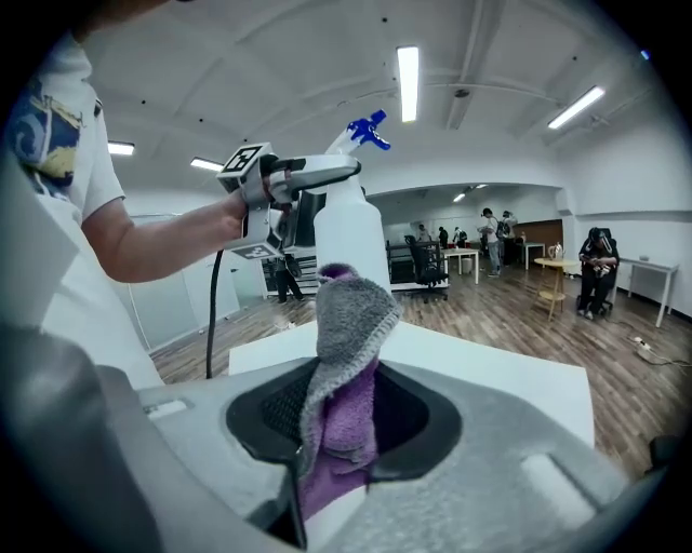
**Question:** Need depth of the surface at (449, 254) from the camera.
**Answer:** 10.4 ft

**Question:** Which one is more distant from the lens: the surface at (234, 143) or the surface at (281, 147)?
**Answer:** The surface at (281, 147)

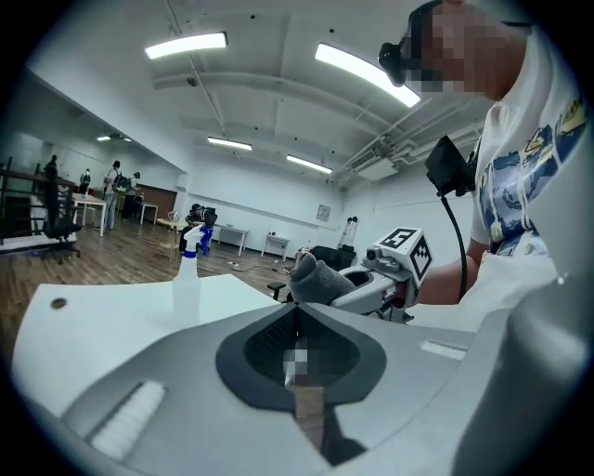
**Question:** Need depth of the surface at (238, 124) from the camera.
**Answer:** 9.5 ft

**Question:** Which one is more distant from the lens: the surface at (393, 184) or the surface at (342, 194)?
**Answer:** The surface at (342, 194)

